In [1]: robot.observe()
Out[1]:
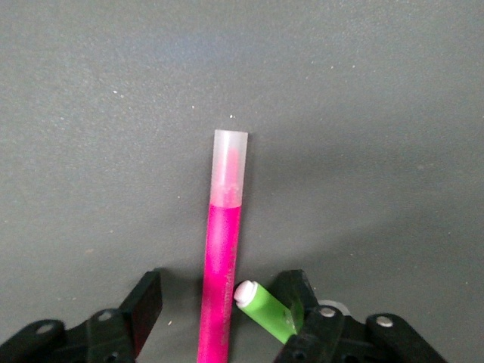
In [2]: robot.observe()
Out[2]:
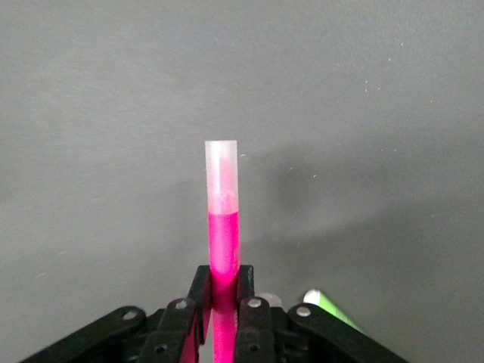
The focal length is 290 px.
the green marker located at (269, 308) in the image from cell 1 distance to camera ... 151 mm
